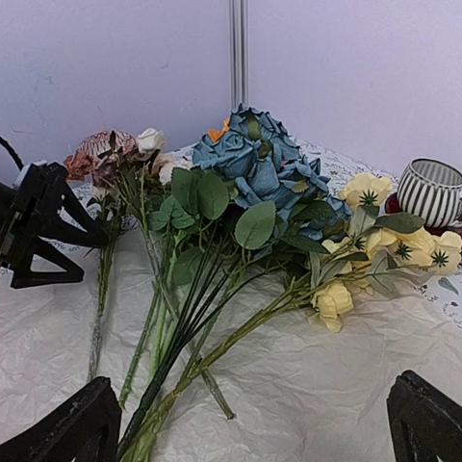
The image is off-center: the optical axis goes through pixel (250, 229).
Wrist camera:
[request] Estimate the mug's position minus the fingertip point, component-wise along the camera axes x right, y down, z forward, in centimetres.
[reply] (23.4, -10.1, 28.7)
